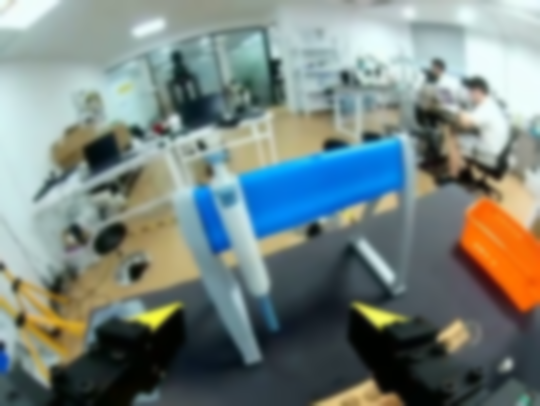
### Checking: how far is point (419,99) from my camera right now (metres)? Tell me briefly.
It's about 2.22 metres away.

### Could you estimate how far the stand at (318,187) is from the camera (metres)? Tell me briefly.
0.24 metres from the camera.

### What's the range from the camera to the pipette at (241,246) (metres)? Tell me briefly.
Maybe 0.20 metres.

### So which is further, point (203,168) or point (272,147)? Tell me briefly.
Probably point (203,168).

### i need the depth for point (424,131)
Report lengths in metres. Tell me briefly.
2.18 metres from the camera.

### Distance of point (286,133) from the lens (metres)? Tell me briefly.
Roughly 3.55 metres.

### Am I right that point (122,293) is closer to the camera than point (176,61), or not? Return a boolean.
true

